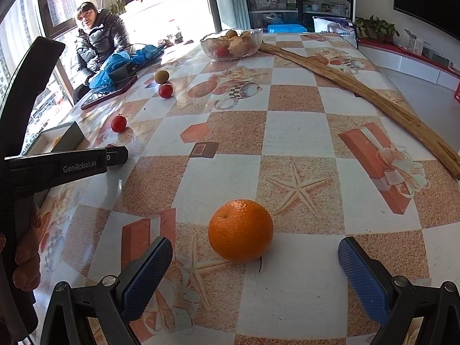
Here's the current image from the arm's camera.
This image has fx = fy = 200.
Poking the long wooden board @ (380, 100) so it moves toward the image's vertical centre line: right or left side?
Right
Is the long wooden board @ (380, 100) farther from the right or left edge of the photo?
Left
